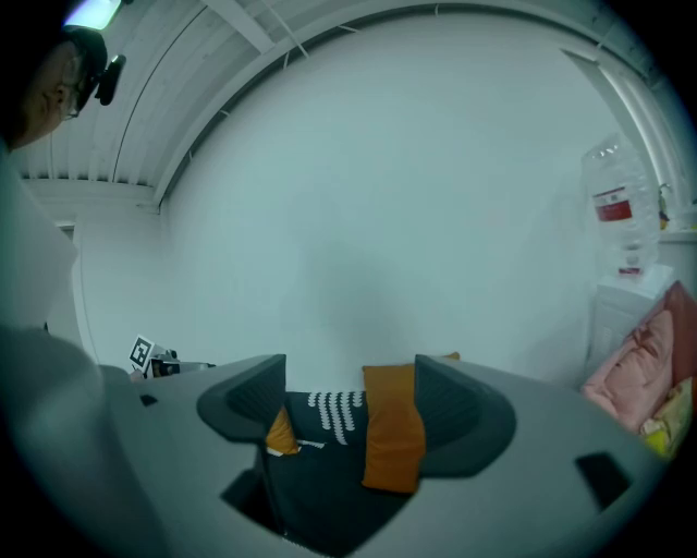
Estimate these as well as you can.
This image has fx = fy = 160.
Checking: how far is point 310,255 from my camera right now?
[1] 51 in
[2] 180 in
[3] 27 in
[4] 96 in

[3]

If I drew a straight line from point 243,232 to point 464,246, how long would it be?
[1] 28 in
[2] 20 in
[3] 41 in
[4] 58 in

[3]

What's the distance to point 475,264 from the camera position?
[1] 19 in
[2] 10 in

[1]

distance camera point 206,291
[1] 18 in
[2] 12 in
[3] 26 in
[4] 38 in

[4]

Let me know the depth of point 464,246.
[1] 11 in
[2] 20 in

[2]

